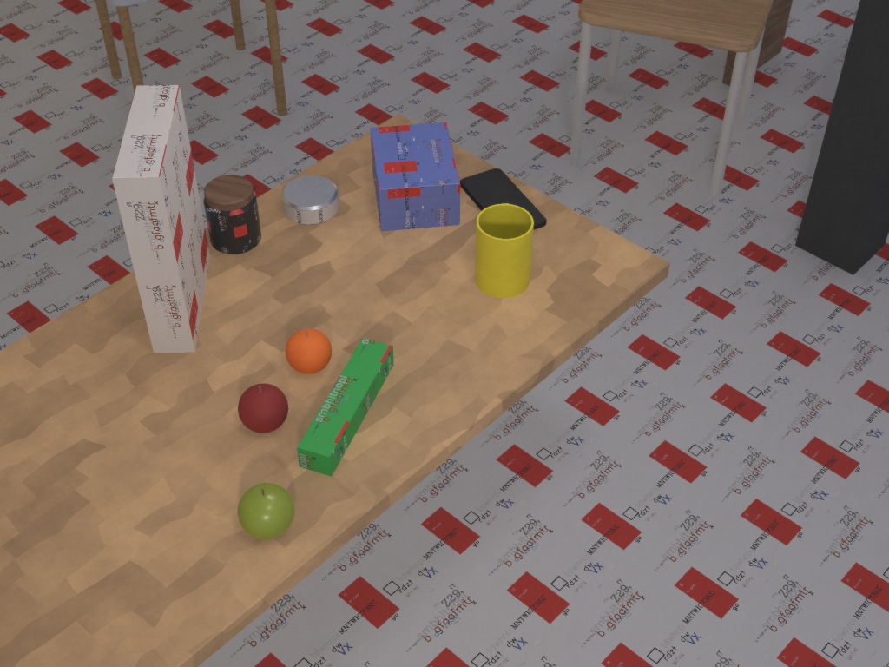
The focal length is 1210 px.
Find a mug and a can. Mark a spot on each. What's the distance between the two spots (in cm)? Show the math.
Mug: at (503, 256), depth ~ 165.7 cm
Can: at (310, 200), depth ~ 181.2 cm
Gap across the image ~ 29.7 cm
Depth gap = 181.2 - 165.7 = 15.5 cm
Total distance = sqrt(gap across the image**2 + depth gap**2) = sqrt(29.7**2 + 15.5**2) = 33.5 cm
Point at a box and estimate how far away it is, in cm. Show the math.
Location: (415, 176)
Edges: (374, 179), (458, 172)
Span in pixels = sqrt((458 - 374)**2 + (179 - 172)**2) = 84 px
Real span ~ 12.4 cm
Distance from the camera = focal length * real span / span in pixels = 1210 * 12.4 / 84 = 178.6 cm
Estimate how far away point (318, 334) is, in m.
1.583
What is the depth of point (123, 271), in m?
2.961
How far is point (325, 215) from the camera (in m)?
1.819
